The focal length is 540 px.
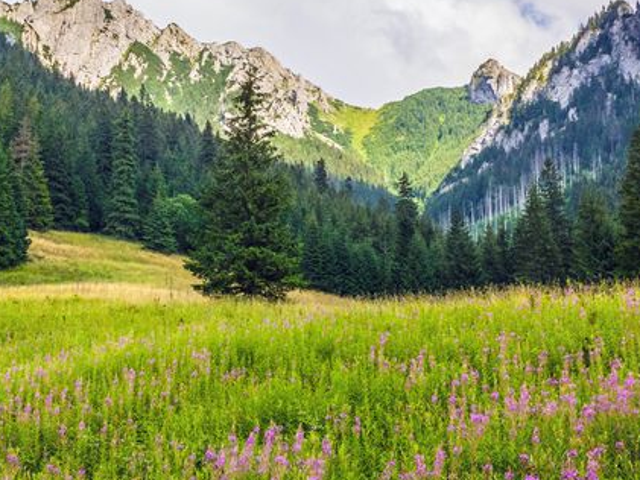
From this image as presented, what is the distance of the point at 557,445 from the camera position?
4434mm

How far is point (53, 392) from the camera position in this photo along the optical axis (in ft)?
20.0

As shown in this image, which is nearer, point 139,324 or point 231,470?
point 231,470

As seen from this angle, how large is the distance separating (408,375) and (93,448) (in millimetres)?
3355

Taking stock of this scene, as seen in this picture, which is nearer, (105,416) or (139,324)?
(105,416)

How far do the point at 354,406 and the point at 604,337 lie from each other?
315 cm

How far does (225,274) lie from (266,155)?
5709 mm

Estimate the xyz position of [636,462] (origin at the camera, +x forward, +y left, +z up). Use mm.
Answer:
(4172, -2191, -1555)

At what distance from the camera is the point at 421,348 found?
22.0ft

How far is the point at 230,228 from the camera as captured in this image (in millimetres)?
23811

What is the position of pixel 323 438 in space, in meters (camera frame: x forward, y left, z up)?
(5.05, 0.00, -1.79)

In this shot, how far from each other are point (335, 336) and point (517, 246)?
68.5 m

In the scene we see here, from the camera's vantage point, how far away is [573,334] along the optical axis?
6.83 m

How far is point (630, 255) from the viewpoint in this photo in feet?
127

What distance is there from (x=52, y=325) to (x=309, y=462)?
12.1m

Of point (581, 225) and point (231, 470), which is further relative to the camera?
point (581, 225)

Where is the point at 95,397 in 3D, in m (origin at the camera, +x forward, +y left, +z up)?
(6.32, 2.69, -1.87)

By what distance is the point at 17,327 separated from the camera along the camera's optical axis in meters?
14.1

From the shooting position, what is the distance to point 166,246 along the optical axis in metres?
77.8

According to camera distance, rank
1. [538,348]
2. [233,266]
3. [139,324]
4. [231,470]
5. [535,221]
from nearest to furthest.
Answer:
1. [231,470]
2. [538,348]
3. [139,324]
4. [233,266]
5. [535,221]

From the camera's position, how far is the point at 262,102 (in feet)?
85.1

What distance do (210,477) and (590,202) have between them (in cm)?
5963

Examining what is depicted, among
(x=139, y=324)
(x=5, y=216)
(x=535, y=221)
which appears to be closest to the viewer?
(x=139, y=324)
